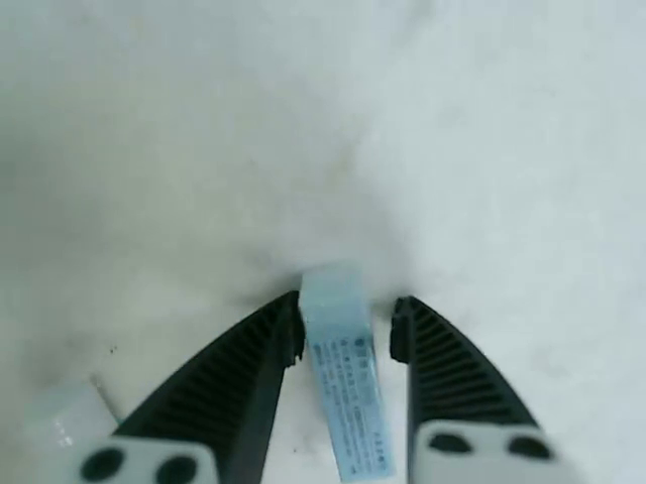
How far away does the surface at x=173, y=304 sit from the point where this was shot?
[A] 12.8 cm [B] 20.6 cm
[A] 12.8 cm

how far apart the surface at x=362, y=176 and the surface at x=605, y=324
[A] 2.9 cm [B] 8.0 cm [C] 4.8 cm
[B] 8.0 cm

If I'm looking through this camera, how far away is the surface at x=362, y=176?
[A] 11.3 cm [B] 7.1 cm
[A] 11.3 cm

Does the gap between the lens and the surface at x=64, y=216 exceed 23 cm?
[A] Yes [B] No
[B] No

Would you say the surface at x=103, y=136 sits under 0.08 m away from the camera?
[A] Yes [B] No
[B] No

